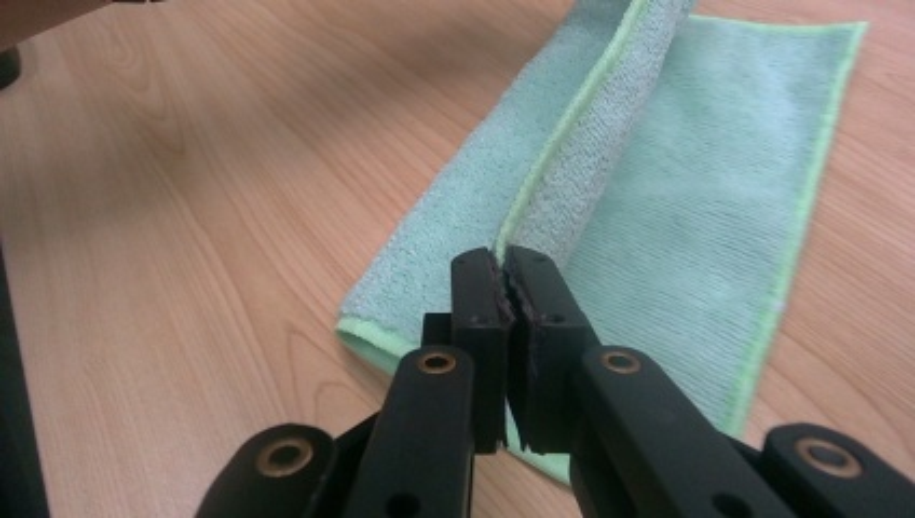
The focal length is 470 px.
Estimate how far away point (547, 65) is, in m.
0.23
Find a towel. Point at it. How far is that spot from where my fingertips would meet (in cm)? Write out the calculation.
Where the fingertips would meet: at (493, 286), depth ≈ 11.2 cm
Towel: at (637, 167), depth ≈ 20.8 cm
Ahead = object depth - fingertip depth = 20.8 - 11.2 = 9.6 cm
Right of the fingertips ≈ 7.1 cm
Down from the fingertips ≈ -4.7 cm
Total distance = sqrt(ahead^2 + right^2 + down^2) = sqrt(9.6^2 + 7.1^2 + (-4.7)^2) = 12.8 cm
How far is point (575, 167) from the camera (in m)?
0.17
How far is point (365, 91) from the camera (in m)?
0.26
